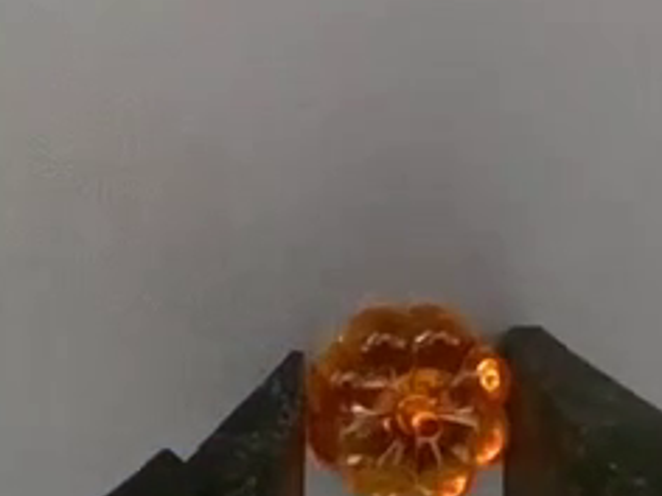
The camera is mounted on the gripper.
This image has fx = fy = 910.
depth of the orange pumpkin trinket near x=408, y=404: 0.097 m
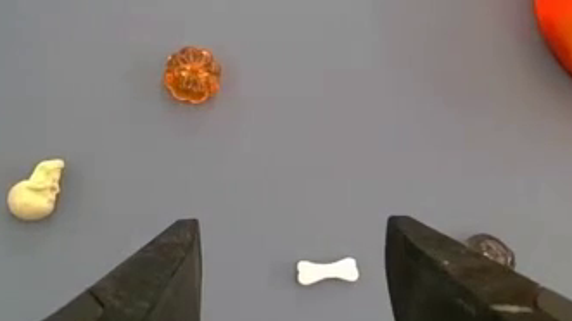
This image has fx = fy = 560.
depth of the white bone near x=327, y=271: 0.224 m
